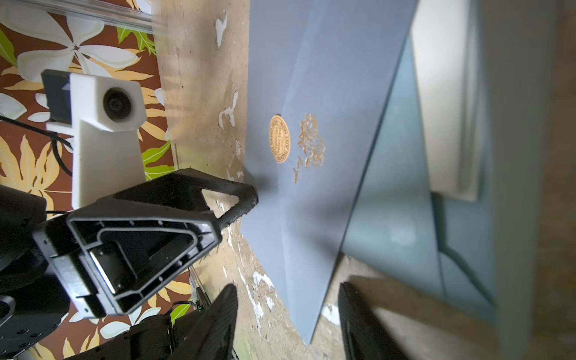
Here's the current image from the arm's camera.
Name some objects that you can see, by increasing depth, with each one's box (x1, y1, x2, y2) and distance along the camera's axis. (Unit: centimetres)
1. white rectangular object: [412, 0, 483, 201]; 5.2 cm
2. light blue paper: [342, 40, 444, 299]; 7.3 cm
3. blue-gray paper envelope: [241, 0, 416, 343]; 8.5 cm

